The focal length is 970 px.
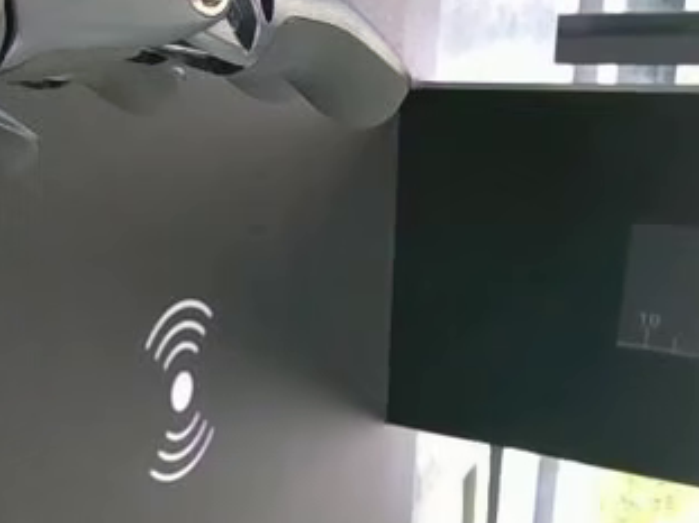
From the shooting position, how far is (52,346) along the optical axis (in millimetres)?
229

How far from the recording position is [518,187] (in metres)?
0.403

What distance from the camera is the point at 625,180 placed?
388 millimetres

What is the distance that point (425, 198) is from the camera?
0.417 metres

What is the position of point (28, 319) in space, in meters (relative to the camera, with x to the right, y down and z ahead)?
(-0.076, 0.014, 0.219)

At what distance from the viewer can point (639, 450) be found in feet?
1.328

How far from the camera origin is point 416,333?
0.428 m

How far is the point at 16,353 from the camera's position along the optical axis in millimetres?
217

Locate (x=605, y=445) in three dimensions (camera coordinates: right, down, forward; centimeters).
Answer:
(10.0, 7.5, 40.9)

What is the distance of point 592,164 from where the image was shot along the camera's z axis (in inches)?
15.40

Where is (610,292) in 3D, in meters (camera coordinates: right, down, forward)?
(0.096, 0.013, 0.397)

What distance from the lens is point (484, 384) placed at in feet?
1.385
